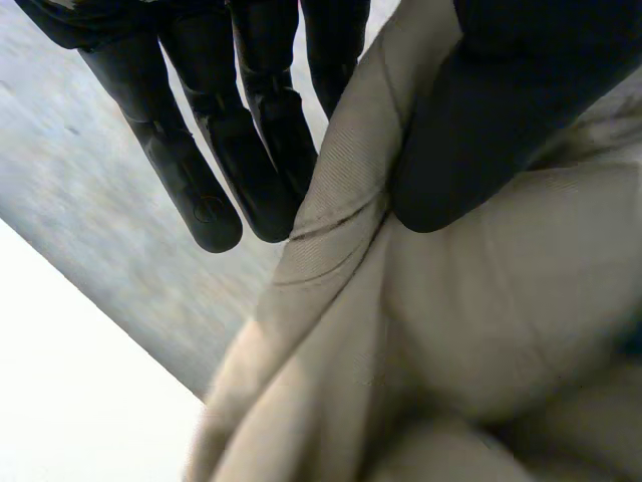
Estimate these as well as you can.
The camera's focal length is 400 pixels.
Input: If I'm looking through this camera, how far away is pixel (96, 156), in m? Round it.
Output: 0.44 metres
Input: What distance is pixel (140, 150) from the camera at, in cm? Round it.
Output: 44 centimetres
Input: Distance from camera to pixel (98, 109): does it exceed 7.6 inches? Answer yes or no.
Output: yes
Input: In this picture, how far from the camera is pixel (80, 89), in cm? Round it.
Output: 44 centimetres
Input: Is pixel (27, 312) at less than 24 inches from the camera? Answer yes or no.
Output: yes
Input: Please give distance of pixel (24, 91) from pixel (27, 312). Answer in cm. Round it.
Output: 25 centimetres
